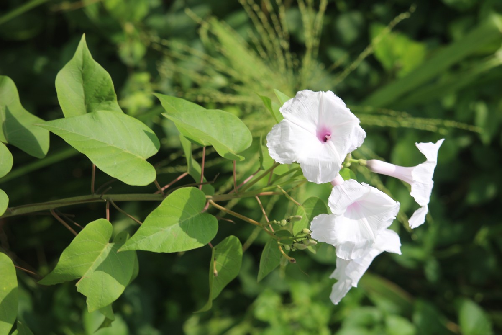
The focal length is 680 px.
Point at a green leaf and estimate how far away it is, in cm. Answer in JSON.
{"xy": [111, 143], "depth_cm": 49.6}
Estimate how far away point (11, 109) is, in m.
0.549
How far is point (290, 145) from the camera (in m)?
0.471
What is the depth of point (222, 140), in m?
0.509
